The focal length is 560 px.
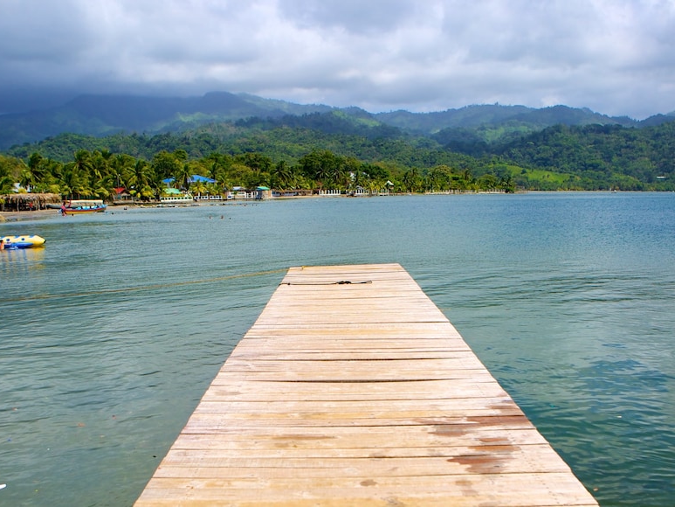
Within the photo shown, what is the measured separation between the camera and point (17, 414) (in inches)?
374

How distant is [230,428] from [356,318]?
16.3ft

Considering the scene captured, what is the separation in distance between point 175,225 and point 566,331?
55.7 metres

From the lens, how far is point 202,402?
19.4ft

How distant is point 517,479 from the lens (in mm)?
4131

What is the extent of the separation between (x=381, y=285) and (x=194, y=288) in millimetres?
10128

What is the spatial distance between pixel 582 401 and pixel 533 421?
134 centimetres

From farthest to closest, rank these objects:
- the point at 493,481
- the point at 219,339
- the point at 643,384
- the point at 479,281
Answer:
the point at 479,281, the point at 219,339, the point at 643,384, the point at 493,481

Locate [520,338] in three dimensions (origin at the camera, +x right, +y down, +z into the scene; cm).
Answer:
(435, 203, 1326)

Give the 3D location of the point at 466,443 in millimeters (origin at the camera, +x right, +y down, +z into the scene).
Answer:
(1105, 1625, 4767)

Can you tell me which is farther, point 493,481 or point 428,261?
point 428,261

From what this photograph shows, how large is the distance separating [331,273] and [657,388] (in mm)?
8806

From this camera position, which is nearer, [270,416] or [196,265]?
[270,416]

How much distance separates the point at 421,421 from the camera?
5.28m

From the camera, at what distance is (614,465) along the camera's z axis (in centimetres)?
727

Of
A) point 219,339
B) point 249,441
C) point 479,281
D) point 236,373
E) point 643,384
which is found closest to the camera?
point 249,441

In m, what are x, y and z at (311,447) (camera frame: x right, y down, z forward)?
(-0.22, 1.66, 4.77)

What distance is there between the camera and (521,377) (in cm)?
1058

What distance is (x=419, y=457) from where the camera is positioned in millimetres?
4552

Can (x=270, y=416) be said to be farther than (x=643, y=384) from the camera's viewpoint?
No

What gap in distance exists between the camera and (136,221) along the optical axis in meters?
74.2

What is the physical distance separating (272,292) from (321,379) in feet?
44.4

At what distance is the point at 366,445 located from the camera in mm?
4805
